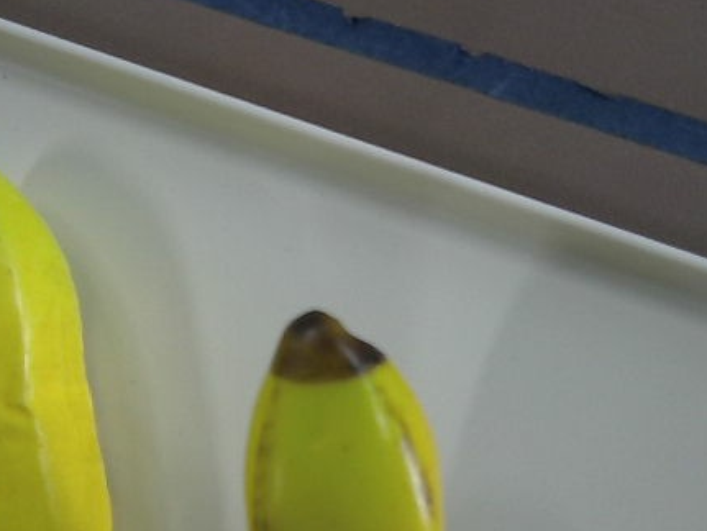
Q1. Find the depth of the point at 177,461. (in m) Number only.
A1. 0.190

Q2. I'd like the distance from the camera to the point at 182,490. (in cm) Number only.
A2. 19.0

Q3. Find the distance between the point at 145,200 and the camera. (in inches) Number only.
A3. 7.5

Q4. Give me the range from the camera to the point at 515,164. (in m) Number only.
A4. 0.191

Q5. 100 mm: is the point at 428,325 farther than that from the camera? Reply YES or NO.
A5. YES

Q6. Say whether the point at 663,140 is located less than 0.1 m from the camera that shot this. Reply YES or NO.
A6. NO

